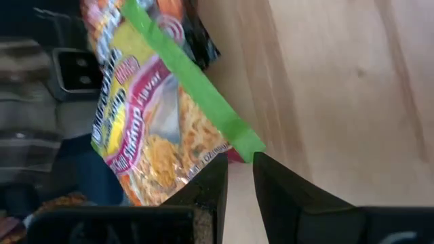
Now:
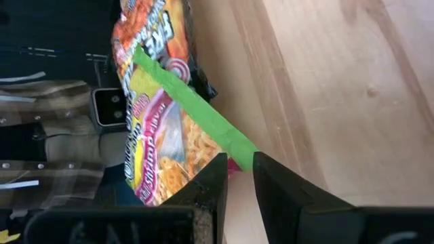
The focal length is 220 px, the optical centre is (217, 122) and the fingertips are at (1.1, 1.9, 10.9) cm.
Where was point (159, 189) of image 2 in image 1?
[140, 163]
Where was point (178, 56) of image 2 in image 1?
[170, 12]
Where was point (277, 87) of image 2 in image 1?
[266, 60]
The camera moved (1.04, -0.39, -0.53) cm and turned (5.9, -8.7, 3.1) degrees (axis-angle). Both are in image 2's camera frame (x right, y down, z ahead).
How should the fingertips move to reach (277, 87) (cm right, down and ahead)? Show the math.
Match in image 1: (266, 60)
Lens distortion: small
Corrected for the turn = (266, 60) rotated by (-5.9, 8.7, -3.1) degrees = (298, 78)
Parallax in x = 298 − 277 = 21 px
Pixels from centre = 298 − 217 = 81 px
Depth = (focal length × move right − pixels from centre × move ahead) / parallax = (220 × 1.04 − 81 × (-0.53)) / 21 = (228.8 − (-42.93)) / 21 = 271.73 / 21 = 12.9 cm
Right of the camera = (x − centre x) × depth / focal length = (277 − 217) × 12.9 / 220 = 3.5 cm
Down from the camera = (y − centre y) × depth / focal length = (87 − 122) × 12.9 / 220 = -2.1 cm
From the fingertips = (right, down, depth) − fingertips = (3.5, -2.1, 12.9) − (1.1, 1.9, 10.9) = (2.4, -4.0, 2.0) cm
Is that point where the fingertips would close? no
